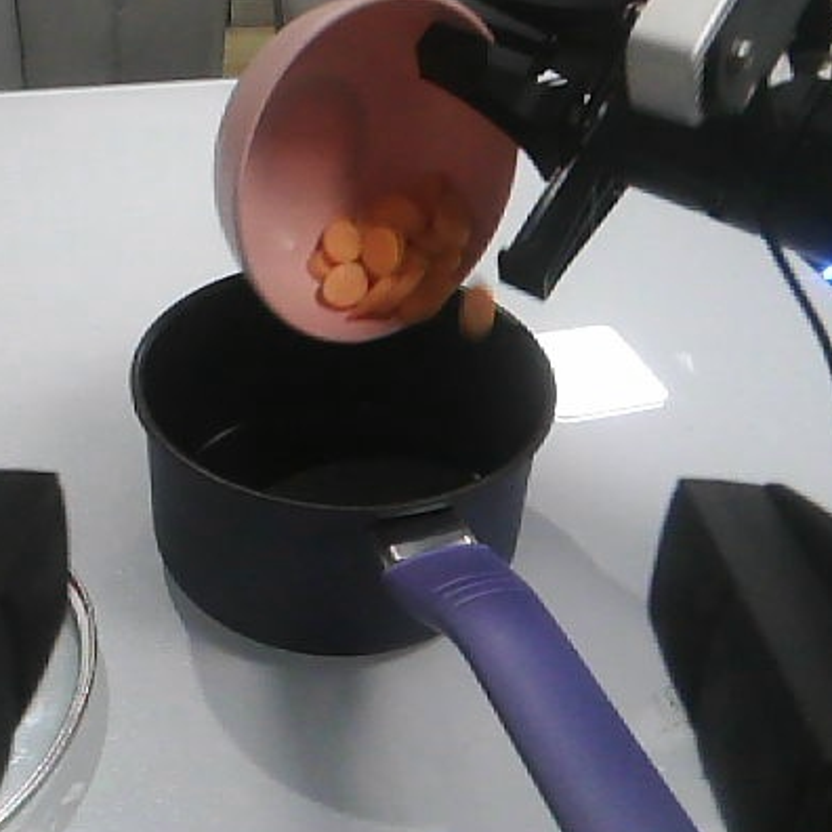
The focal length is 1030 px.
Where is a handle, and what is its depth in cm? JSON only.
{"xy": [612, 803], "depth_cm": 24.8}
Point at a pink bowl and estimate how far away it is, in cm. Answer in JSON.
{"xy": [337, 125], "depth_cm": 41.2}
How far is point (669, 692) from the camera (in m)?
0.397
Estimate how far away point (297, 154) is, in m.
0.409
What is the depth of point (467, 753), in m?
0.372
